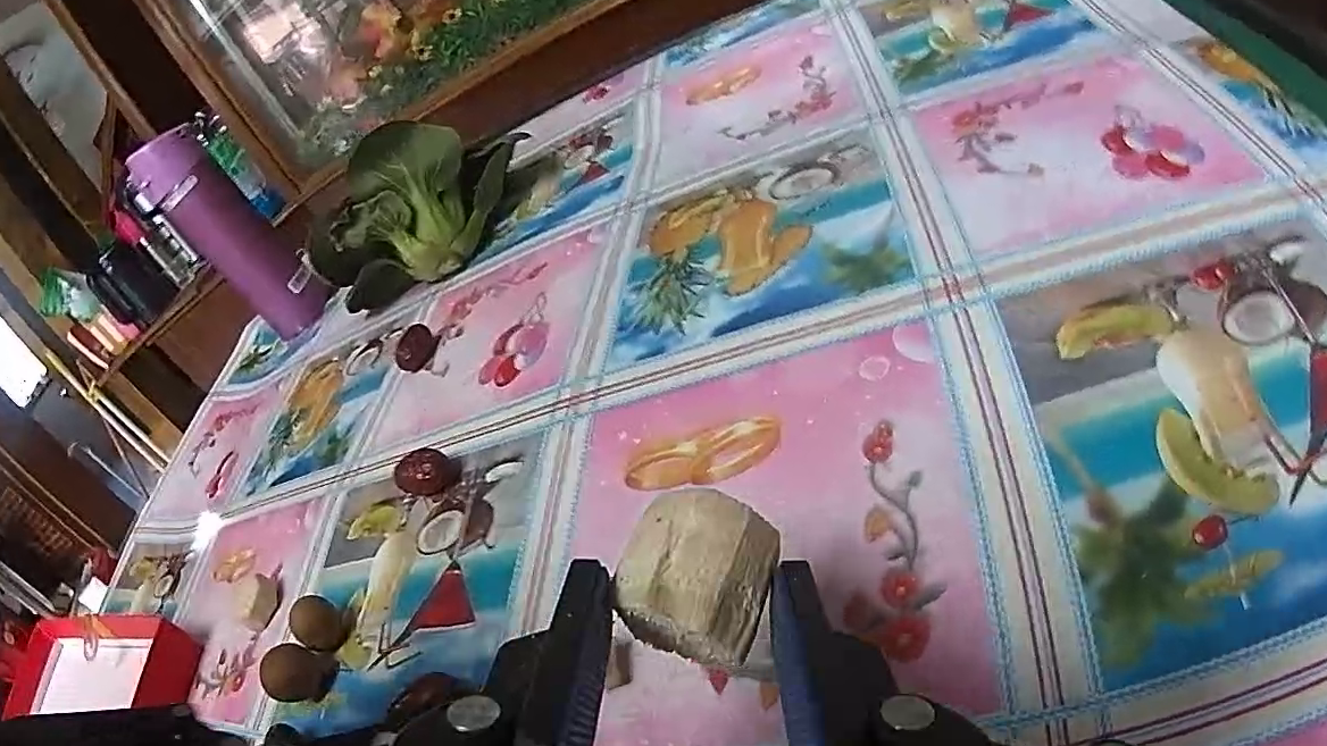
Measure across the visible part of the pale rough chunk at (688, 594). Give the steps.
True span: about 2.9 cm
Edges: (668, 651), (725, 493)
Span in pixels = sqrt((725 - 668)^2 + (651 - 493)^2) = 168 px
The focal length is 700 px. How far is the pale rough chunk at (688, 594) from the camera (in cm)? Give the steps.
Distance = focal length * true span / span in pixels = 700 * 2.9 / 168 = 12.1 cm
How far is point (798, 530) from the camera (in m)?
0.186
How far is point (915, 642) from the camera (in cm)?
14.9
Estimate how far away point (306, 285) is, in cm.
53.5
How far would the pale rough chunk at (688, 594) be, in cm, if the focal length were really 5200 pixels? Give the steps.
Distance = focal length * true span / span in pixels = 5200 * 2.9 / 168 = 89.8 cm
